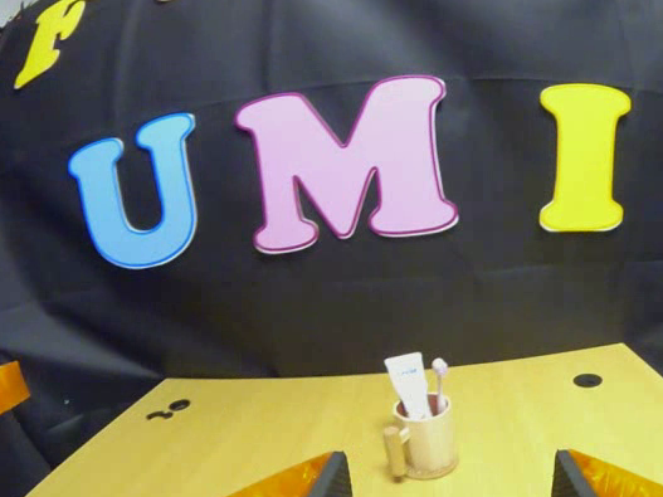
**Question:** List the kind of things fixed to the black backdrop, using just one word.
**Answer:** Letters

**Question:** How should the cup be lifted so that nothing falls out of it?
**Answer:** Slowly, keeping it upright

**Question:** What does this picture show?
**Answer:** A cup holding a white tube and a toothbrush stands on a light wooden table, in front of a black backdrop with large colourful letters on it.

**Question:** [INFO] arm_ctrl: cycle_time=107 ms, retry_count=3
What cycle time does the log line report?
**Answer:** The log line reports a cycle time of 107 ms.

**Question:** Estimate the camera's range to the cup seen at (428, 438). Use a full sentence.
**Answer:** From the lens, the cup seen at (428, 438) is about 464 mm away.

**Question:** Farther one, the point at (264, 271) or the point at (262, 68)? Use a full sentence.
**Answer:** Out of the point at (264, 271) and the point at (262, 68), the one further from the camera is the point at (264, 271).

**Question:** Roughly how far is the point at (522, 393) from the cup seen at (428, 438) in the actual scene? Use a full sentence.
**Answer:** The point at (522, 393) and the cup seen at (428, 438) are 265 mm apart.

